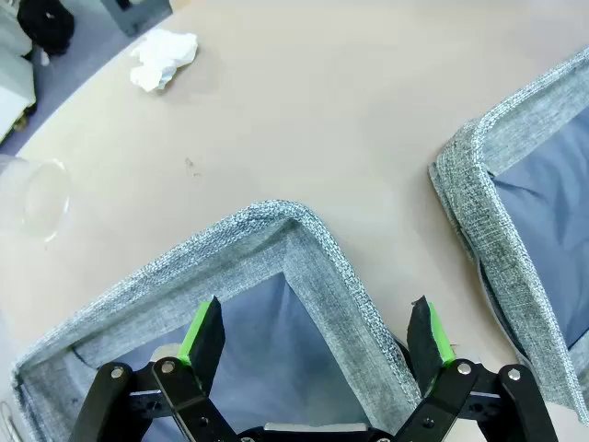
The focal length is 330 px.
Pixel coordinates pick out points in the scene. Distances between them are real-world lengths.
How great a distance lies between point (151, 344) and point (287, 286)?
4.95 inches

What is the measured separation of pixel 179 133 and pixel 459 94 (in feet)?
0.771

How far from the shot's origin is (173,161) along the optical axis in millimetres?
264

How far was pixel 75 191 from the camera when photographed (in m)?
0.279

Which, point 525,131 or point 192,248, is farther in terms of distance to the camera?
point 525,131

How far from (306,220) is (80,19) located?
6.699ft

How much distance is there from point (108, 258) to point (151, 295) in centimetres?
10.2

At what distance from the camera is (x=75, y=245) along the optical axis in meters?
0.272

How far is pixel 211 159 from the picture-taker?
0.258 meters

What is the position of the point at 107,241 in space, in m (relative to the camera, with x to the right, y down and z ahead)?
(-0.172, 0.014, 0.266)

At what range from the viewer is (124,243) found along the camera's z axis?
0.263 m

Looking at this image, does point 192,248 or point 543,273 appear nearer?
point 192,248

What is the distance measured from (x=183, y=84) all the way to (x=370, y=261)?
0.221 meters

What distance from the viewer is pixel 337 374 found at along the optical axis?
0.221 metres

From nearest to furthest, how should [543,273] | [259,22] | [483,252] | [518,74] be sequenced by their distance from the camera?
[483,252] < [543,273] < [518,74] < [259,22]

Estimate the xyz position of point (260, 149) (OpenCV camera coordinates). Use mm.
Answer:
(-30, -59, 253)

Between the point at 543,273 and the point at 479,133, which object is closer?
the point at 479,133

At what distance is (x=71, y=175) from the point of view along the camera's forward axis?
282mm

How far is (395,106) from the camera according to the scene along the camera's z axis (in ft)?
0.793

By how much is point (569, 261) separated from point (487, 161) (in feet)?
0.355

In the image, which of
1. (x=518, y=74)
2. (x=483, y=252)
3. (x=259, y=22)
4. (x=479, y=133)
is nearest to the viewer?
(x=479, y=133)

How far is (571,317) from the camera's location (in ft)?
0.648

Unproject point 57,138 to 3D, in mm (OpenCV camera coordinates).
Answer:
(-266, -96, 291)
